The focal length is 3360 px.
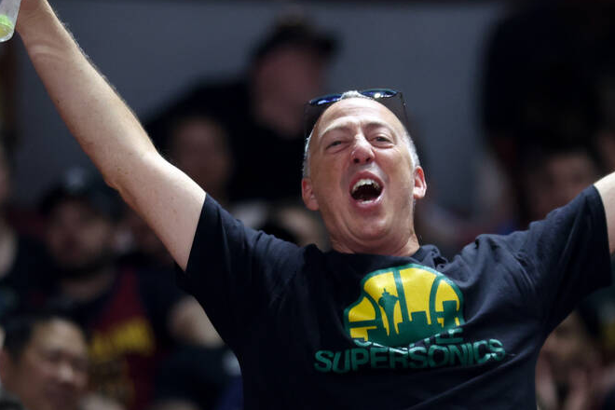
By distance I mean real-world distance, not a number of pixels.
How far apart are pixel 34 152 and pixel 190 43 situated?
3.52 ft

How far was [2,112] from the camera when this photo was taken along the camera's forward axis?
16.9 m

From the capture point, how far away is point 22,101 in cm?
1779

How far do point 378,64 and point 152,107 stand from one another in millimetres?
1395

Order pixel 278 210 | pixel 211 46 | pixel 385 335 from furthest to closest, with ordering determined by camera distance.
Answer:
pixel 211 46
pixel 278 210
pixel 385 335

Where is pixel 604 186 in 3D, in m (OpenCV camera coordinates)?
(0.67, -0.04, 7.58)

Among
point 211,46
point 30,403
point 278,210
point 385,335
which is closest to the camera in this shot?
point 385,335

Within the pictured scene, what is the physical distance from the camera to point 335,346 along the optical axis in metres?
6.97

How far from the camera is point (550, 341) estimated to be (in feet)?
43.1

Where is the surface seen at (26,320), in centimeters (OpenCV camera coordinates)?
(-100, 41, 1197)

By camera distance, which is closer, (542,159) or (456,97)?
(542,159)

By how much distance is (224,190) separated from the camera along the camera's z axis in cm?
1568

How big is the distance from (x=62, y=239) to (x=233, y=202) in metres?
1.48

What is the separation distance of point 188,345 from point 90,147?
6.01 meters

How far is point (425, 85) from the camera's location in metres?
18.4

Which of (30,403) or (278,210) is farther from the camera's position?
(278,210)

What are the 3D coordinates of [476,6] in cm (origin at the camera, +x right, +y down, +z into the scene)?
(94, -110, 1865)

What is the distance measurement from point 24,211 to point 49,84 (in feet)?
29.5

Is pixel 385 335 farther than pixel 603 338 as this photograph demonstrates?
No

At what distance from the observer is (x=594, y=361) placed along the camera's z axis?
13.8 m

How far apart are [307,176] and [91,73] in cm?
73

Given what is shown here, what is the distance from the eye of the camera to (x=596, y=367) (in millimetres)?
13901

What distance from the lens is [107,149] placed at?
23.9 feet
